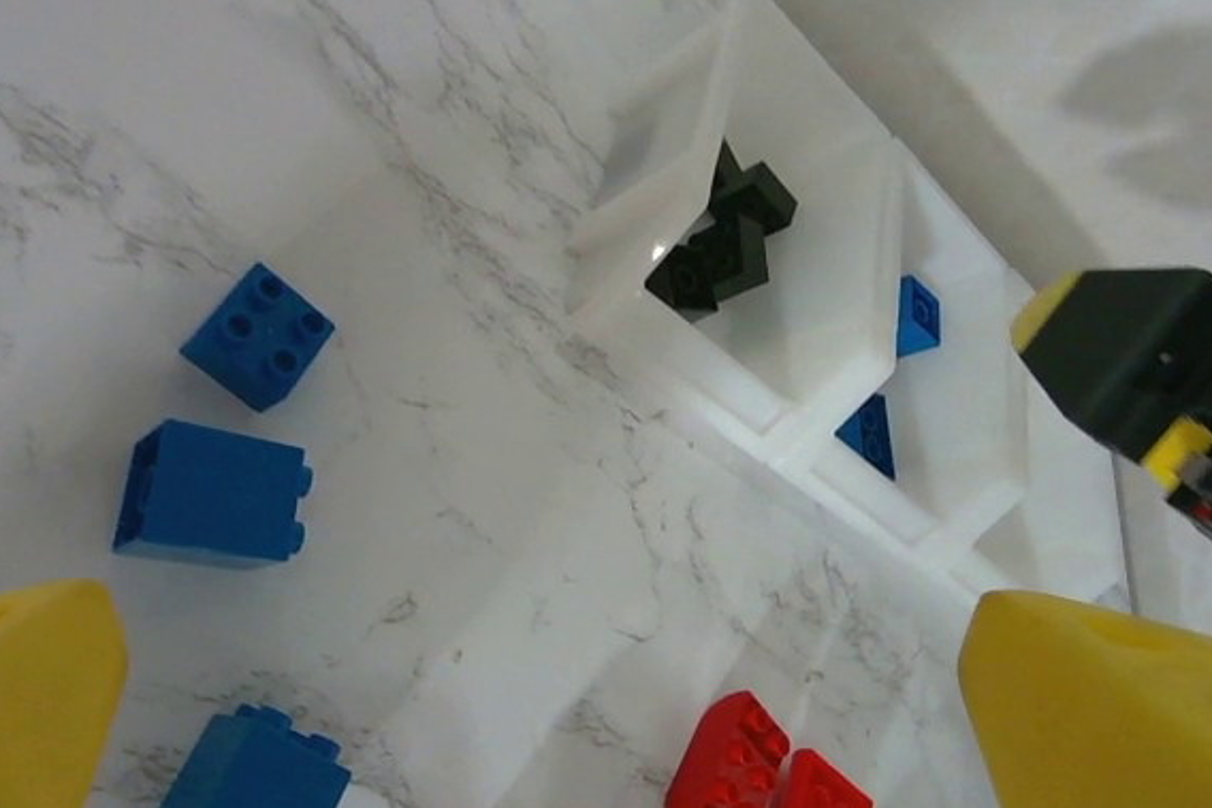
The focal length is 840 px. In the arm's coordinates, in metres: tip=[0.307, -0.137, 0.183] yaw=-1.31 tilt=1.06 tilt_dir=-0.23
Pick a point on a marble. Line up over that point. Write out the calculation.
Marble: at (144, 75)
Where the gripper would land: (125, 656)
Error right in the image: about -0.027 m, ignoring height (the point only appears right of the landing spot because of the viewpoint)
Error up in the image: about 0.176 m
Image right, in the arm's axes = (cos(yaw), sin(yaw)) = (cos(-1.31), sin(-1.31)) = (0.258, -0.966)
Image up, in the arm's axes = (-sin(yaw), cos(yaw)) = (0.966, 0.258)
Move = error right * image right + error up * image up = -0.027 * (0.258, -0.966) + 0.176 * (0.966, 0.258) = (0.163, 0.071) m
New position = tip + move = (0.307, -0.137) + (0.163, 0.071) = (0.470, -0.066) m
Distance to move = sqrt(0.163^2 + 0.071^2) = 0.178 m
Lined up before moving (within 0.02 m)? 0.178 >= 0.02, so no
